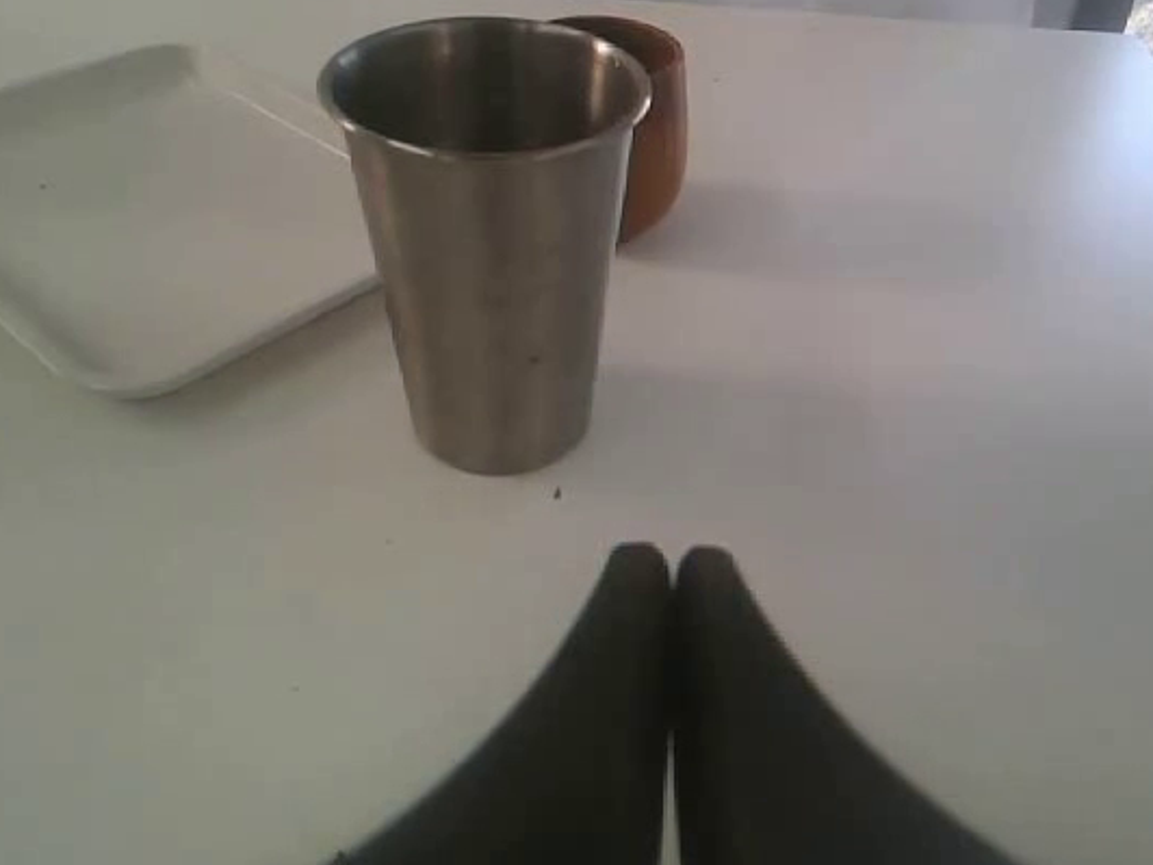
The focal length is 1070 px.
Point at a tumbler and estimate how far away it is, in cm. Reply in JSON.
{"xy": [493, 246], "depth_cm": 27.5}
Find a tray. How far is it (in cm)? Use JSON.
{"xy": [122, 222], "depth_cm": 45.6}
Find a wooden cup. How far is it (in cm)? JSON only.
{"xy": [659, 157], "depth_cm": 44.2}
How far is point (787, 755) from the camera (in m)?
0.08
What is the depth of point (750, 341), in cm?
41.3
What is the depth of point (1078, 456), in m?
0.37
